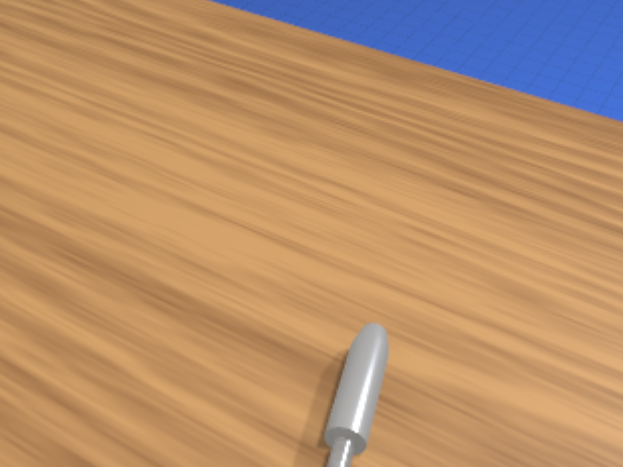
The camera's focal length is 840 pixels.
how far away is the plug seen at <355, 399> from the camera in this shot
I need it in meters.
Depth: 0.222 m.
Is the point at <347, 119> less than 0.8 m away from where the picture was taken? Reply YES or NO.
YES
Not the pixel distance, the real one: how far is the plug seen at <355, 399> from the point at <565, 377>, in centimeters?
Best guess: 6.4 cm.
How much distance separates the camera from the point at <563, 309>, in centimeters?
26.1 cm, roughly.
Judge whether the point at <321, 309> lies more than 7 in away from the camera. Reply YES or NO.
YES
